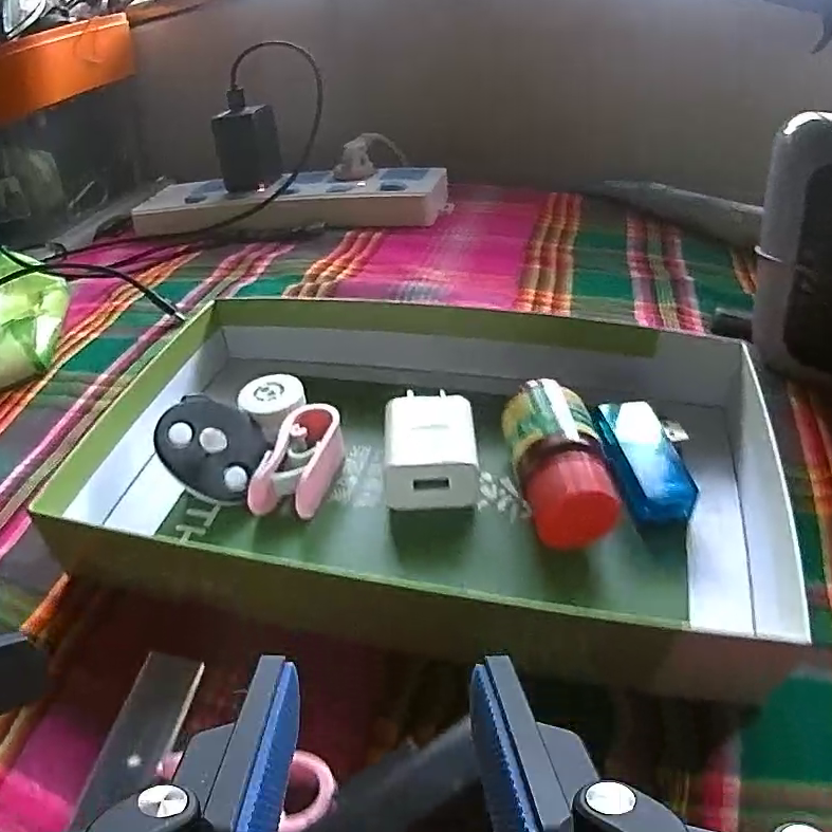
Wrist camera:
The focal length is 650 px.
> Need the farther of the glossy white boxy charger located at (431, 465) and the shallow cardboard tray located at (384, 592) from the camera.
I'd go with the glossy white boxy charger.
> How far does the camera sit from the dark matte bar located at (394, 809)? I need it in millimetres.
It's about 131 millimetres away.
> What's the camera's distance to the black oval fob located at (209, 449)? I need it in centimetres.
Its depth is about 22 centimetres.
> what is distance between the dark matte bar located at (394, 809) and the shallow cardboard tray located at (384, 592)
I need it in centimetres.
Around 6 centimetres, point to point.
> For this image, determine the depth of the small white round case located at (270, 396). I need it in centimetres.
25 centimetres from the camera.
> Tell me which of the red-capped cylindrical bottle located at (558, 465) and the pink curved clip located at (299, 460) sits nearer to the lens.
Going with the red-capped cylindrical bottle.
